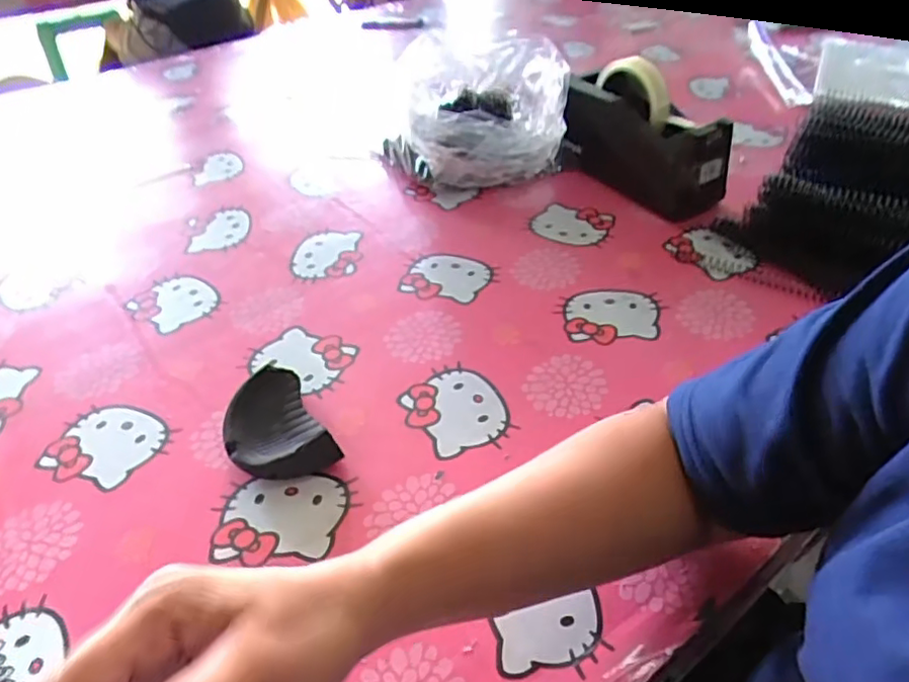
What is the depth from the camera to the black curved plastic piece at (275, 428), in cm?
45.1
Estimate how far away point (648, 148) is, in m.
0.633
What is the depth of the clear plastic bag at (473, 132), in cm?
72.8
